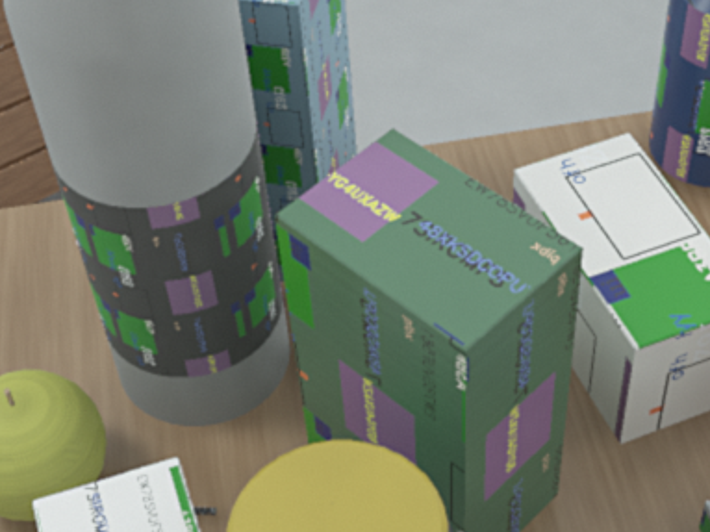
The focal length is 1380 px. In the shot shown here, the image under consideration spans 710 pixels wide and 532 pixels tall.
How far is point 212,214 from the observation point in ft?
1.89

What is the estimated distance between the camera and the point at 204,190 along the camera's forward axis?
0.56m

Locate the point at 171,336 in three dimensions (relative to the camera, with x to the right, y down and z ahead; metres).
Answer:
(-0.083, 0.032, 0.624)

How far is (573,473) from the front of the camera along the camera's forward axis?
64.7 cm

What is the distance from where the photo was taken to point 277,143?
0.66 metres

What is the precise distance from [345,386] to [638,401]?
147mm

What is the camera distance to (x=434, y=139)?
6.975 ft

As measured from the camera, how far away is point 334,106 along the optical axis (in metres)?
0.68

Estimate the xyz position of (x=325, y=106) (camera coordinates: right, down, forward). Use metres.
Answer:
(-0.014, -0.076, 0.663)

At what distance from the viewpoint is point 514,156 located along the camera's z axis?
0.79 m

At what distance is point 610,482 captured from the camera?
0.64m

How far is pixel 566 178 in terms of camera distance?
26.41 inches

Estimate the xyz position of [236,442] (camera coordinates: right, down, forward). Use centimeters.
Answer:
(-5.8, 8.6, 67.0)
